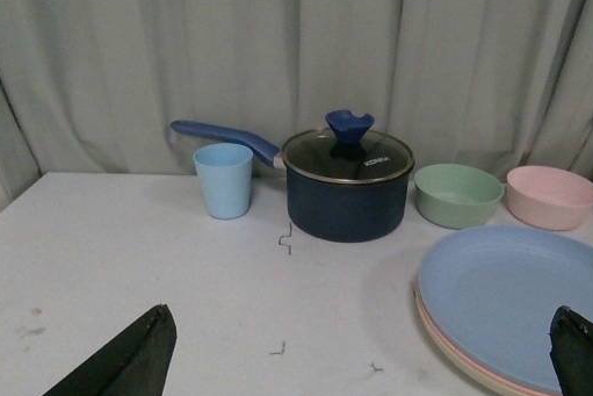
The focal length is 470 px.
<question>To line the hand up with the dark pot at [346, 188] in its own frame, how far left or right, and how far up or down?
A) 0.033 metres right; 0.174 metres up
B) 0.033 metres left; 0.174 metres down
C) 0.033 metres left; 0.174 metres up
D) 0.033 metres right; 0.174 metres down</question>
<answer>D</answer>
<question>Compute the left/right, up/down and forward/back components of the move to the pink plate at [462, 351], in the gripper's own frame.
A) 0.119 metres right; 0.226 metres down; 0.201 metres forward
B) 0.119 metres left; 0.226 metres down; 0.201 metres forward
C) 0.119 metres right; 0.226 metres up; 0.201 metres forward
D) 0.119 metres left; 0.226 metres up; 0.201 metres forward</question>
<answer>A</answer>
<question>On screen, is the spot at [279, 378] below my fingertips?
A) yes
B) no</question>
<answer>A</answer>
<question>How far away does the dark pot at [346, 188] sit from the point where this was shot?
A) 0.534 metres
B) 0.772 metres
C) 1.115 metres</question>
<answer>A</answer>
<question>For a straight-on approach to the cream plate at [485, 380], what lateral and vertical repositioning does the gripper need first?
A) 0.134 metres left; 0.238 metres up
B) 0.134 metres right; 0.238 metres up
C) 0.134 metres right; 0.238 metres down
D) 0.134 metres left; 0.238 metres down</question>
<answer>C</answer>
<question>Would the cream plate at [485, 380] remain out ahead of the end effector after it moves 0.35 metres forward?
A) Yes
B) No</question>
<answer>B</answer>
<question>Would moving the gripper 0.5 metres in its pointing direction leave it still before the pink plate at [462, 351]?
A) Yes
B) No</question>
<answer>B</answer>
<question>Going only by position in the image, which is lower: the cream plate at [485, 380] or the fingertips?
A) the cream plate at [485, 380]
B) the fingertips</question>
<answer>A</answer>
